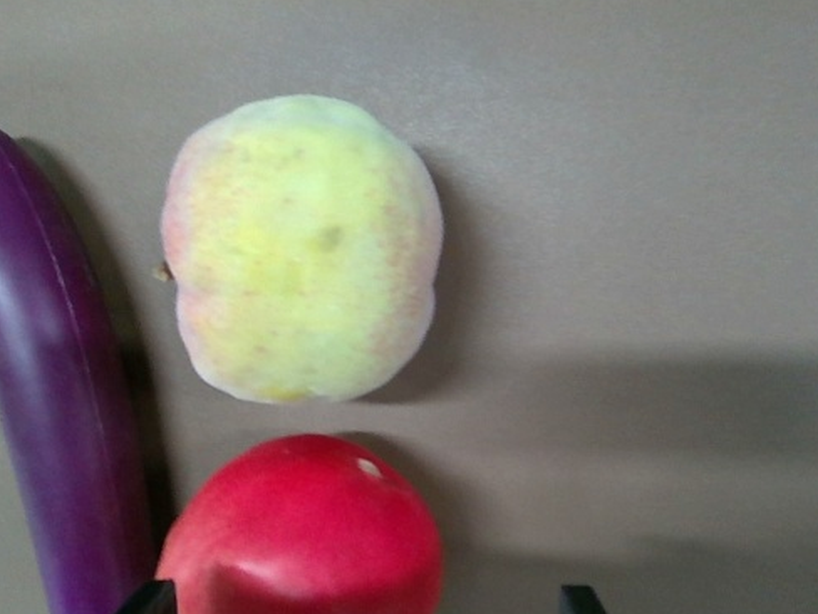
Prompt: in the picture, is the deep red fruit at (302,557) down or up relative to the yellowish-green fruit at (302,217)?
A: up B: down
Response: B

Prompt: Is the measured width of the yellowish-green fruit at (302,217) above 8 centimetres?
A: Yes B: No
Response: B

